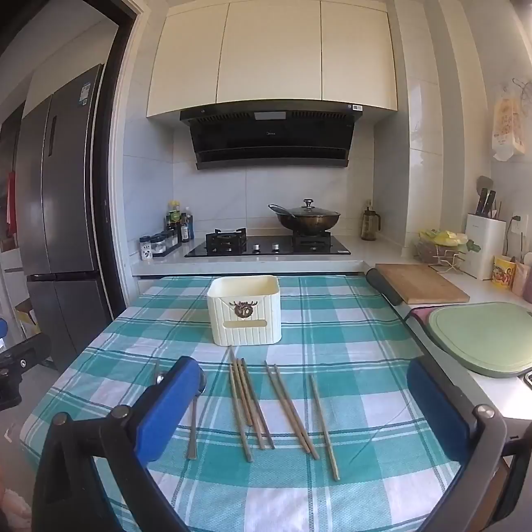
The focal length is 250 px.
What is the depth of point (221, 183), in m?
1.41
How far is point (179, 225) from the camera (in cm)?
134.0
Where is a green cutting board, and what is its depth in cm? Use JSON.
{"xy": [494, 339], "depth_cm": 42.7}
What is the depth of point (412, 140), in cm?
93.2
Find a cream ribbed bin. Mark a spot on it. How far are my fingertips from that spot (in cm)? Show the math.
Where the fingertips would meet: at (304, 352), depth ≈ 12.9 cm
Cream ribbed bin: at (244, 305), depth ≈ 52.5 cm
Ahead = object depth - fingertip depth = 52.5 - 12.9 = 39.6 cm
Right of the fingertips ≈ -12.5 cm
Down from the fingertips ≈ 1.2 cm
Straight-line distance = √(ahead² + right² + down²) = √(39.6² + (-12.5)² + 1.2²) = 41.5 cm
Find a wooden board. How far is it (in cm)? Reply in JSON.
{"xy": [419, 285], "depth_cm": 70.4}
